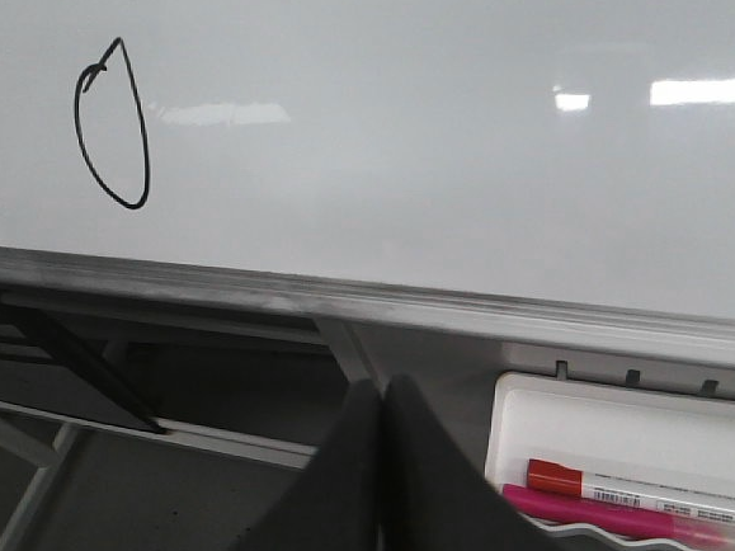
Estimate the camera's range to the spot at pixel (x=517, y=83).
22.8cm
Which object lies further away from the lens, the small white tray at (x=612, y=428) or the spot at pixel (x=444, y=334)?
the small white tray at (x=612, y=428)
Depth estimate for the pink marker at (x=612, y=519), please.
34.9cm
17cm — is the red-capped marker at (x=637, y=489) closer than that to the camera?
nope
Which has more distance from the camera: the spot at pixel (x=683, y=483) or the spot at pixel (x=238, y=245)?
the spot at pixel (x=683, y=483)
Work out how far the spot at pixel (x=413, y=108) is from the camera's viewpoint.
24.7cm
